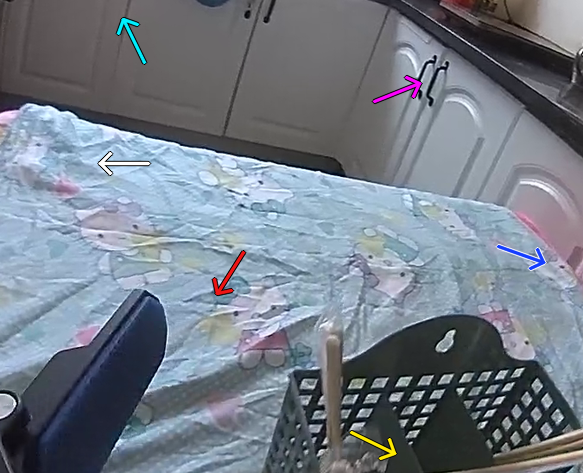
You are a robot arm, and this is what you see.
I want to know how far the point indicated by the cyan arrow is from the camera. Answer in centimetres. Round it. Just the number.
149
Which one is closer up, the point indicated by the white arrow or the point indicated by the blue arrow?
point indicated by the white arrow
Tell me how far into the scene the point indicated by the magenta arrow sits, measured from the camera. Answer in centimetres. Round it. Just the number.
134
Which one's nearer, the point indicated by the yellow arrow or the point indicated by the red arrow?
point indicated by the yellow arrow
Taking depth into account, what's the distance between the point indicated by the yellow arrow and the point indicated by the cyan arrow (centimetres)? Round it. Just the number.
155
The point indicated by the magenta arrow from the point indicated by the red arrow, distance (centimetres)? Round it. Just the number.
106
